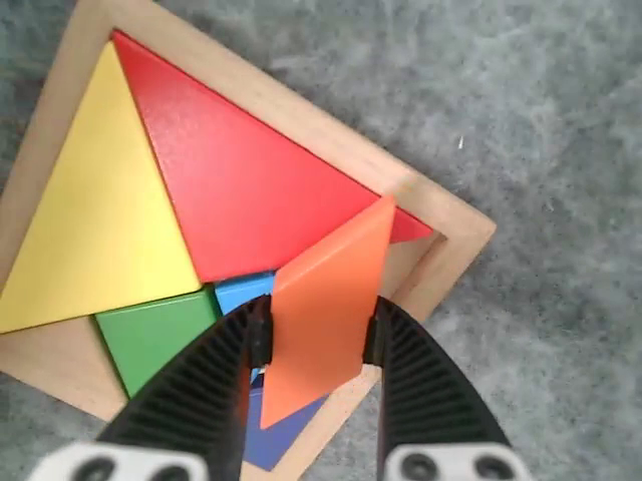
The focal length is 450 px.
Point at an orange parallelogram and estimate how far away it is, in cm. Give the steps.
Location: (336, 272)
Edges: (271, 300), (367, 322)
Span in pixels = √((367 - 271)² + (322 - 300)²) = 98 px
True span ≈ 2.6 cm
Depth = focal length × true span / span in pixels = 450 × 2.6 / 98 = 11.9 cm
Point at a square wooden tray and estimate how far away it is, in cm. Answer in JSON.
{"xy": [460, 237], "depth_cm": 12.6}
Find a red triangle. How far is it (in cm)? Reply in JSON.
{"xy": [252, 180], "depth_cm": 12.2}
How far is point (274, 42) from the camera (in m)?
0.116
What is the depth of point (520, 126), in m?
0.124
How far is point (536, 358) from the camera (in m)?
0.148
